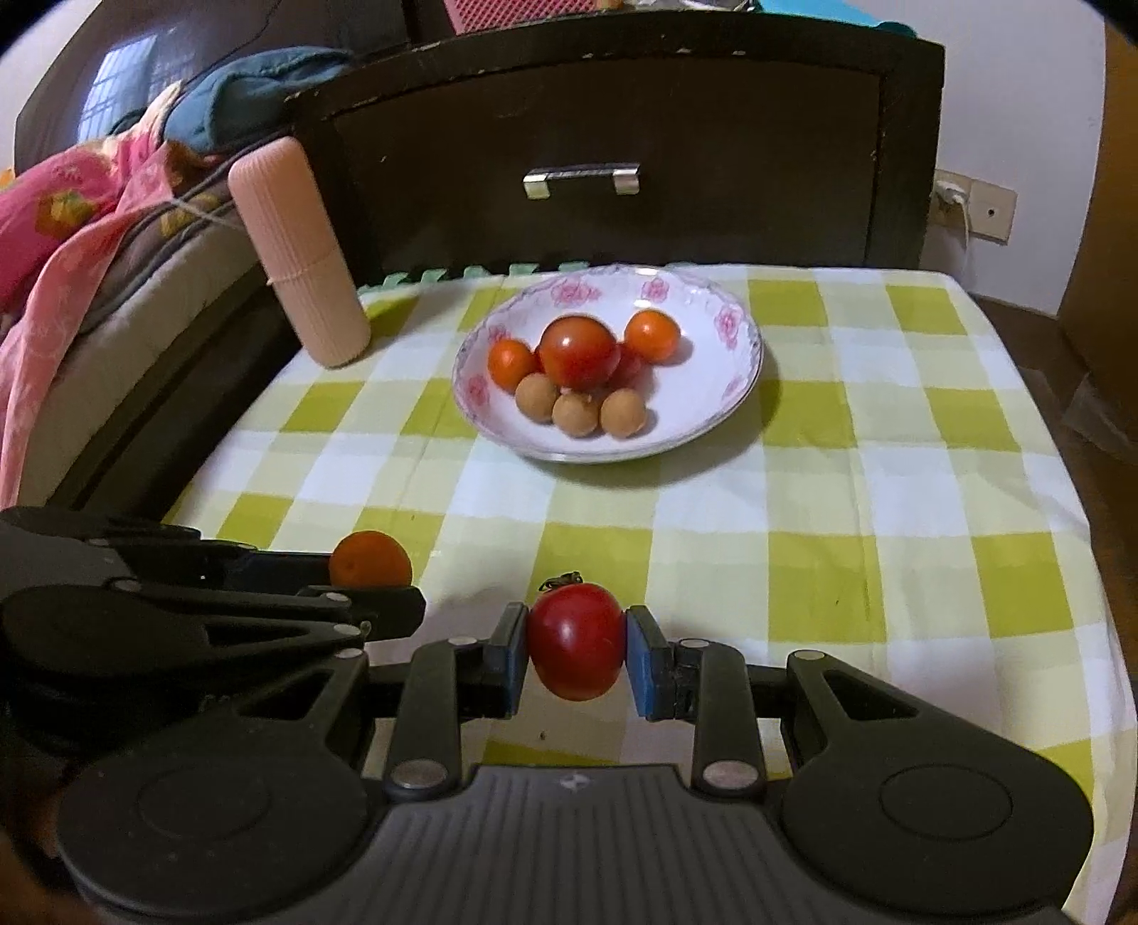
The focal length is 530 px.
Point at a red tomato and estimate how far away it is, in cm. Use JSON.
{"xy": [578, 351], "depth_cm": 26.4}
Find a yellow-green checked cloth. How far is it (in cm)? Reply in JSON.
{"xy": [887, 511], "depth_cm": 23.2}
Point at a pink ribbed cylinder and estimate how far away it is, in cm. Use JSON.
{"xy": [274, 191], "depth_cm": 26.5}
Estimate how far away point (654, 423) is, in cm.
28.7
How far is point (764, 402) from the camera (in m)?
0.292
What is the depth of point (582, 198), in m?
0.375
